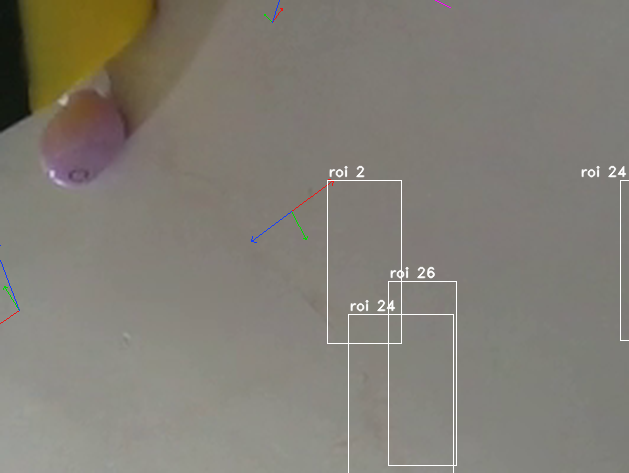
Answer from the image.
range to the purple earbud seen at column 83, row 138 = 19.7 centimeters
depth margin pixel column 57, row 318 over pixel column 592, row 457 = 6.3 centimeters
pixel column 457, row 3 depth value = 16.2 centimeters
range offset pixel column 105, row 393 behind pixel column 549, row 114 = 6.3 centimeters
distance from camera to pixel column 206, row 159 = 19.3 centimeters
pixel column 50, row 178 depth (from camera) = 21.7 centimeters
